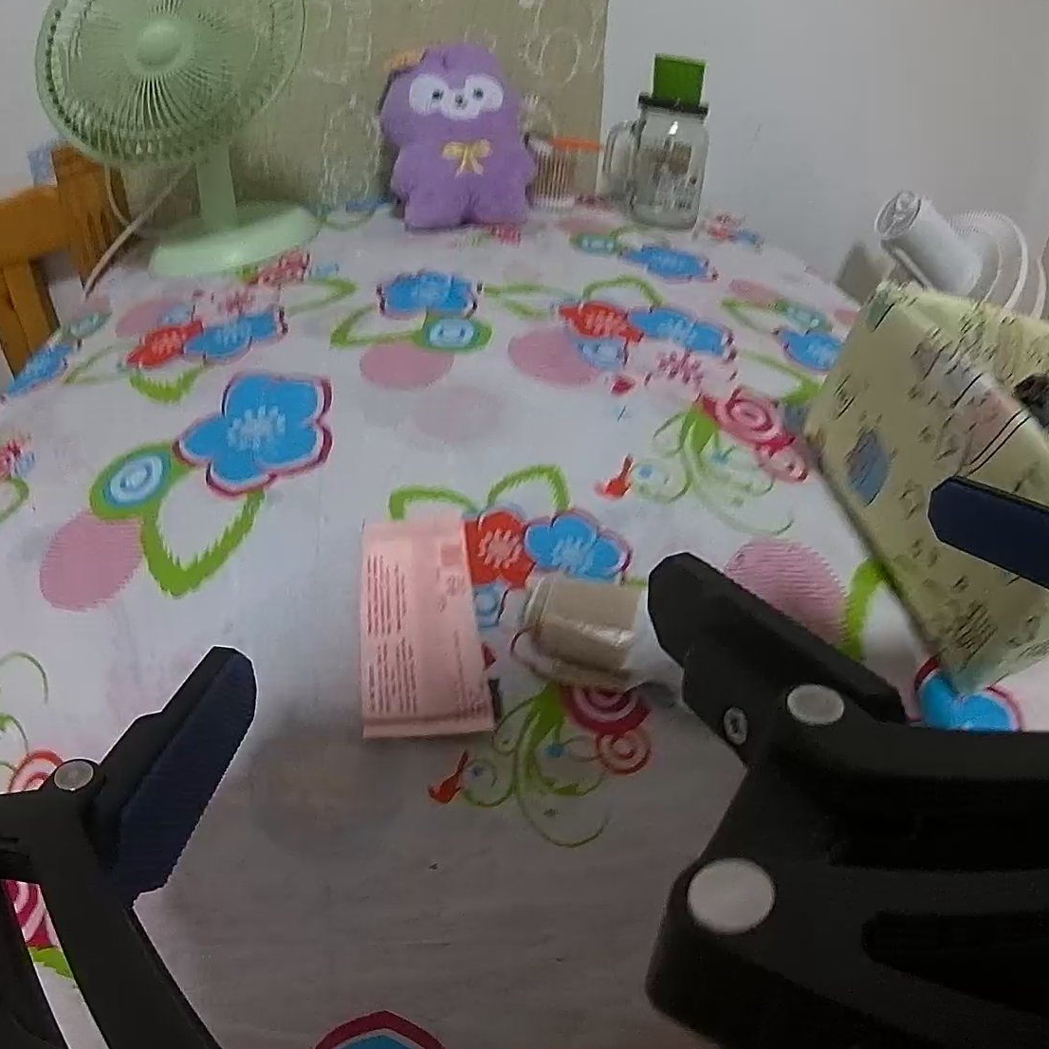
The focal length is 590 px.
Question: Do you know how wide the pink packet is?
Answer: 1.4 inches

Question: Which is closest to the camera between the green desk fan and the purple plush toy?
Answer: the green desk fan

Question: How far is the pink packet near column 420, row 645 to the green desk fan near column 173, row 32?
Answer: 16.5 inches

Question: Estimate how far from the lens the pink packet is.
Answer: 7.0 inches

